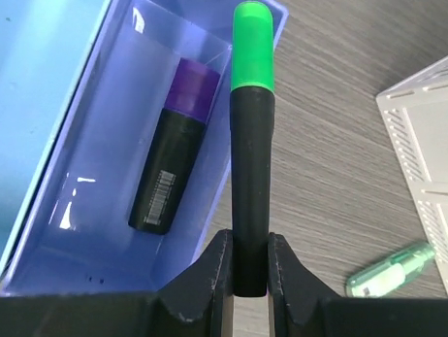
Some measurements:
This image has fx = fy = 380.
How far is the cylindrical green-capped highlighter located at x=250, y=156 away from the translucent purple tray located at x=93, y=148?
Answer:
133 mm
How long is the cylindrical green-capped highlighter please?
Answer:
107 mm
Does the cylindrical green-capped highlighter measure less than 30 mm from side to side? Reply YES or NO.
Answer:
YES
Please compare the translucent purple tray and the cylindrical green-capped highlighter and say which is nearer to the camera.
Answer:
the cylindrical green-capped highlighter
